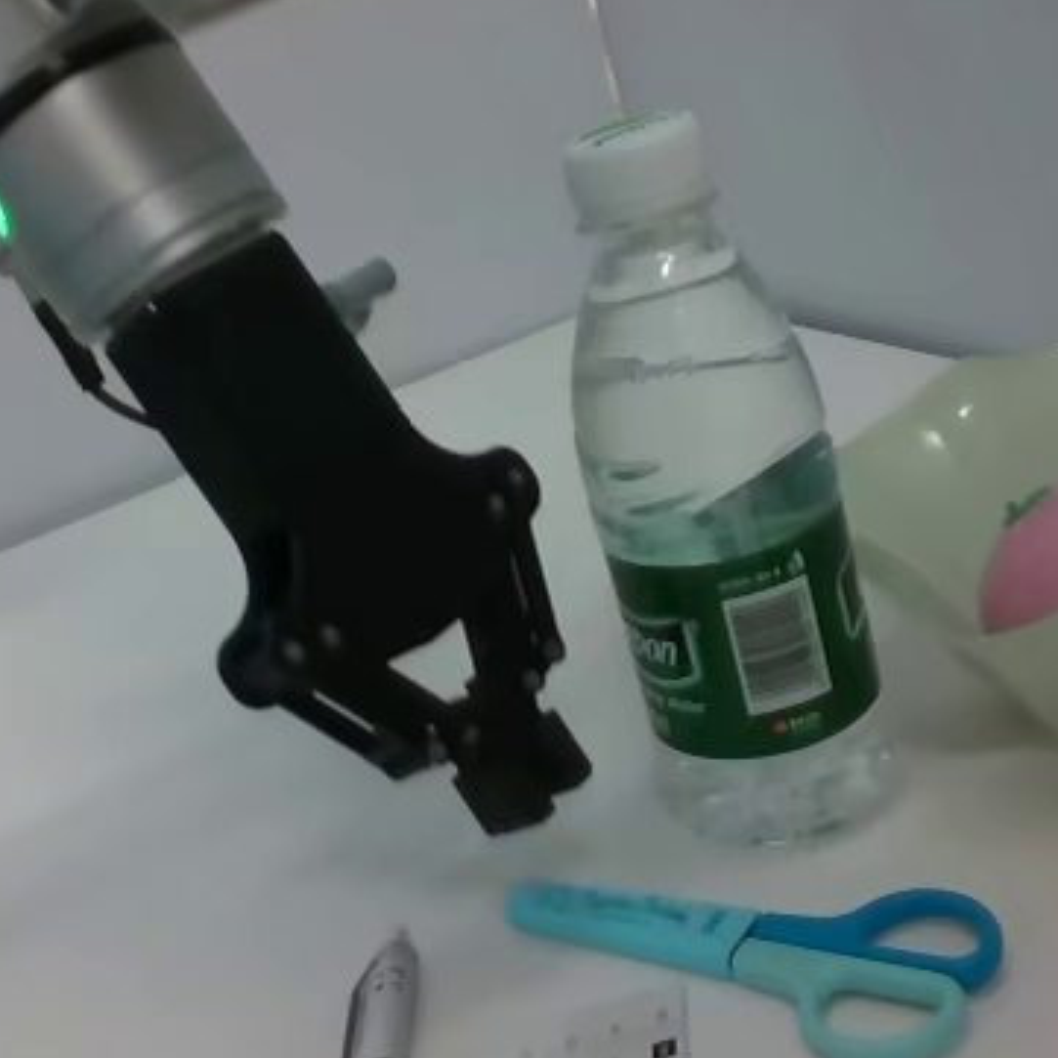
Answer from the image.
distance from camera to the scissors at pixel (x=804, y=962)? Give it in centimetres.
roughly 39.4 centimetres
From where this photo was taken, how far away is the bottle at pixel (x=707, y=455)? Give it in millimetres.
roughly 395 millimetres
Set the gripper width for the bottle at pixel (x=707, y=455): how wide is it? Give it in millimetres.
roughly 57 millimetres
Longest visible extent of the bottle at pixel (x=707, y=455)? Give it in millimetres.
roughly 178 millimetres
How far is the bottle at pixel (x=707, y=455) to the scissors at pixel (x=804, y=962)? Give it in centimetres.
roughly 11.4 centimetres
